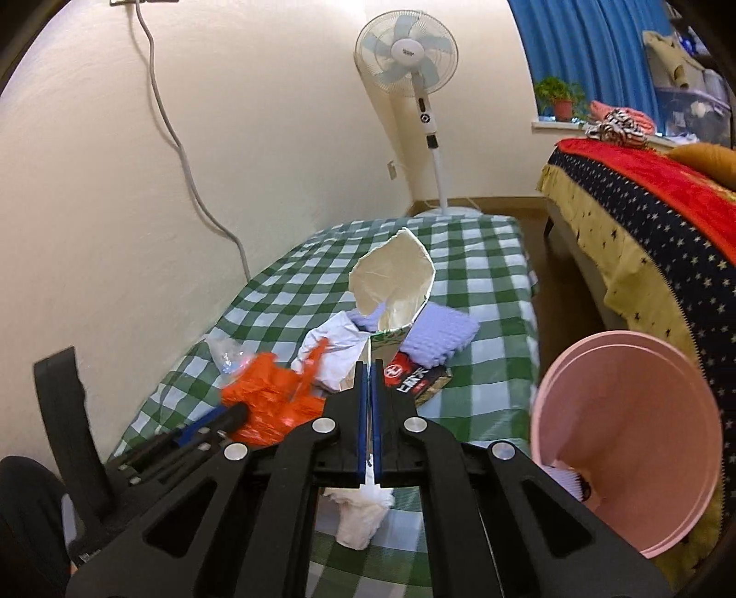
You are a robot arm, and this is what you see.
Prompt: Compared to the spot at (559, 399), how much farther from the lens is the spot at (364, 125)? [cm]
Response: 73.5cm

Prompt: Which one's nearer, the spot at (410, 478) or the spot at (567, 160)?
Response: the spot at (410, 478)

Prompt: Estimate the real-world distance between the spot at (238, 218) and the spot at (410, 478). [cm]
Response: 53.4cm

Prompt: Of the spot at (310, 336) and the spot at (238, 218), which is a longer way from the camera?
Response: the spot at (238, 218)

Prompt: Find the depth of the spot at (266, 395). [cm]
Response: 21.0cm

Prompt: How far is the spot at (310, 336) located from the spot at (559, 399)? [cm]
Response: 28.8cm

